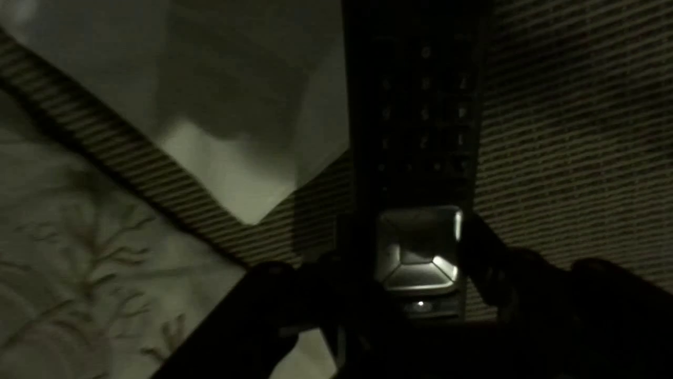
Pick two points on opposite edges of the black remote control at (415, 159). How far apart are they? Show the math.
Real size ≈ 4.6 cm
Edge pixels: (353, 159), (477, 159)
Size in pixels = 477 − 353 = 124 px
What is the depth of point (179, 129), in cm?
20.4
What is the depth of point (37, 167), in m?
0.196
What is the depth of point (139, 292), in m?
0.211
